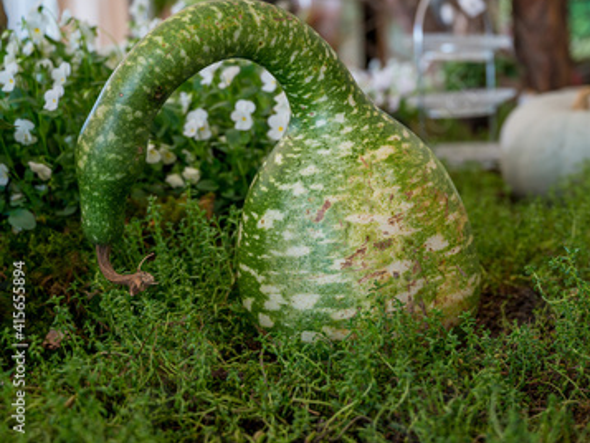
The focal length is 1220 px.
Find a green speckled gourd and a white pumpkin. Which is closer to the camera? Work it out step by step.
Green speckled gourd: pixel (303, 185), depth: about 100.8 cm
White pumpkin: pixel (567, 138), depth: about 170.8 cm
Compare the depths: 100.8 < 170.8
Answer: green speckled gourd
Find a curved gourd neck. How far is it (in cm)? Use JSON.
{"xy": [185, 60], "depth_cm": 95.8}
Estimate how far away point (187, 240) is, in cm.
109.3
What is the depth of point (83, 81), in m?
1.243
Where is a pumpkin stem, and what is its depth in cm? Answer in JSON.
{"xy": [124, 280], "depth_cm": 99.0}
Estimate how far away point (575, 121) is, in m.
1.724
